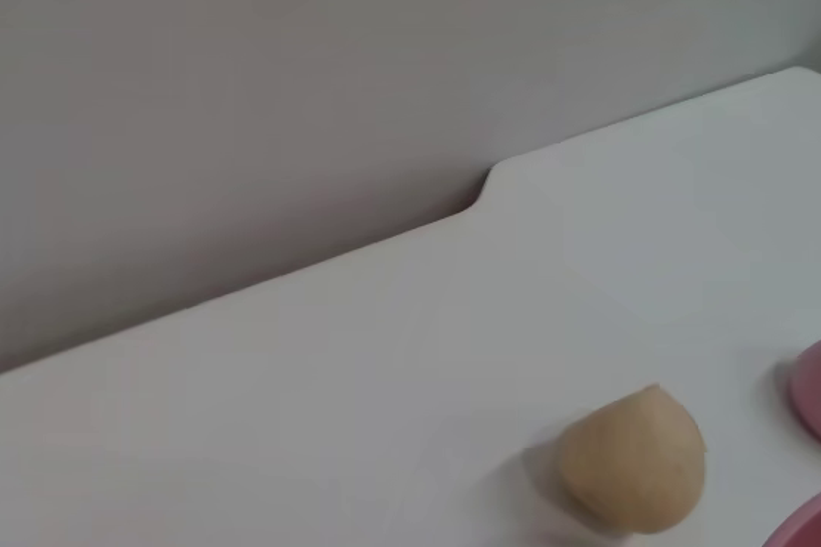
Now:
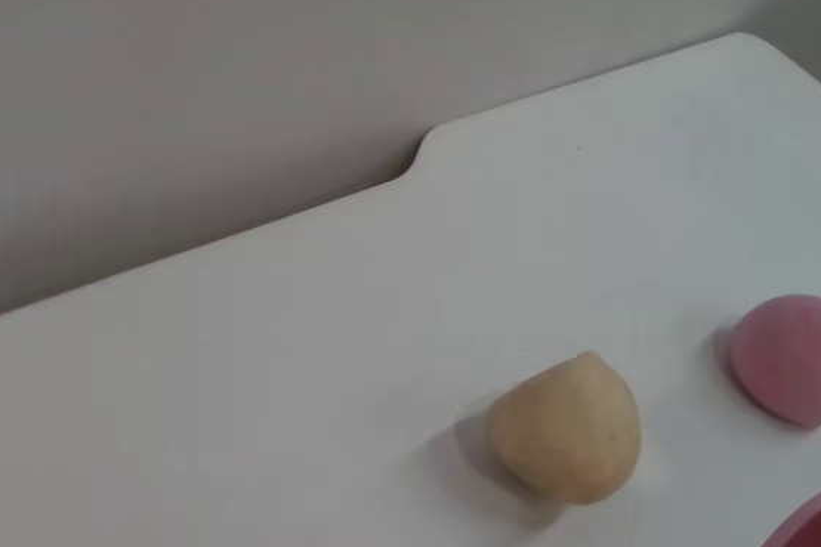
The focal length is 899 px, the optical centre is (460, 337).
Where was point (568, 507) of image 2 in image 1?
[634, 536]
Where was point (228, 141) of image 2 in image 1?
[312, 177]
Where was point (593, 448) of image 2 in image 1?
[661, 479]
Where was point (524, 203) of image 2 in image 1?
[587, 236]
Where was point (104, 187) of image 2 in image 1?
[199, 221]
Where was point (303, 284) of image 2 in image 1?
[379, 313]
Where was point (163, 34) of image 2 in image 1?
[261, 81]
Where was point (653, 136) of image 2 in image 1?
[713, 170]
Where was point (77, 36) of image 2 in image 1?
[186, 84]
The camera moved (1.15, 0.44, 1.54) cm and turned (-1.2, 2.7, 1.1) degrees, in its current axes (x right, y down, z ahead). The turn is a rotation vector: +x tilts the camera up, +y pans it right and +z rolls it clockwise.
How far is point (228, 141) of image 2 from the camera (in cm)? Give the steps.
In image 1: (312, 177)
Lens distortion: small
Corrected for the turn = (312, 177) rotated by (1.2, -2.7, -1.1) degrees = (264, 159)
Parallax in x = 264 - 228 = 36 px
Pixels from centre = 264 - 460 = -196 px
Depth = (focal length * move right - pixels from centre * move ahead) / parallax = (899 * 1.15 - (-196) * 1.54) / 36 = (1033.85 - (-301.84)) / 36 = 1335.69 / 36 = 37.1 cm
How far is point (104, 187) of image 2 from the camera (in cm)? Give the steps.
In image 1: (199, 221)
Lens distortion: small
Corrected for the turn = (199, 221) rotated by (1.2, -2.7, -1.1) degrees = (149, 205)
Parallax in x = 149 - 104 = 45 px
Pixels from centre = 149 - 460 = -311 px
Depth = (focal length * move right - pixels from centre * move ahead) / parallax = (899 * 1.15 - (-311) * 1.54) / 45 = (1033.85 - (-478.94)) / 45 = 1512.79 / 45 = 33.6 cm
